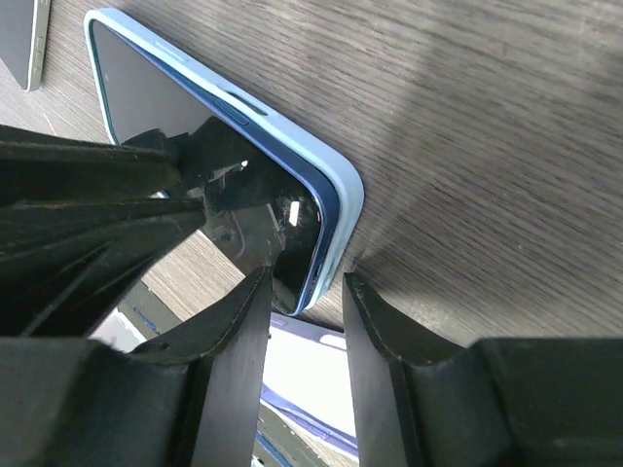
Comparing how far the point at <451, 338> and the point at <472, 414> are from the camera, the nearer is the point at <472, 414>.
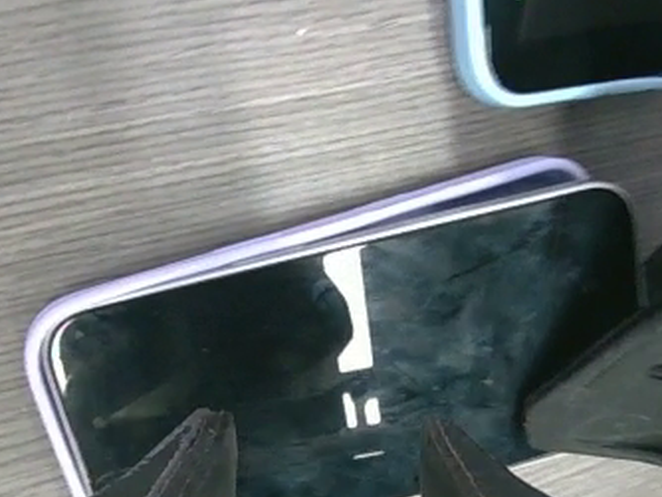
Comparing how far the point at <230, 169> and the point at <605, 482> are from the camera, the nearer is the point at <230, 169>.
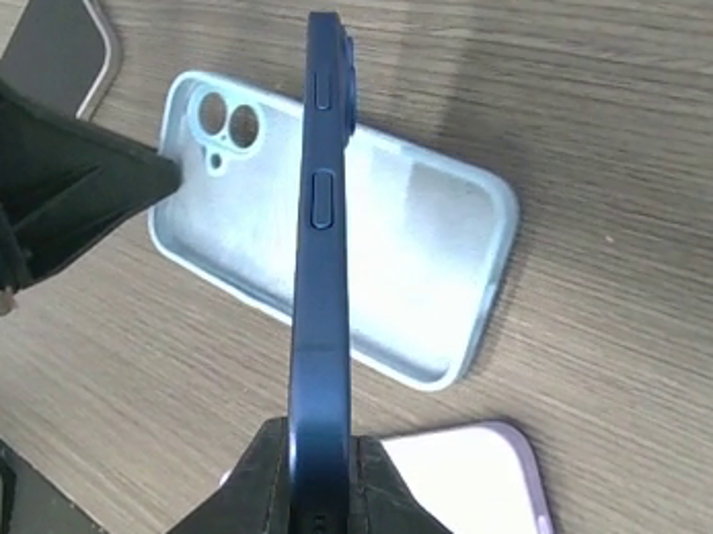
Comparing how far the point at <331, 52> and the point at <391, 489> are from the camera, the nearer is the point at <391, 489>.
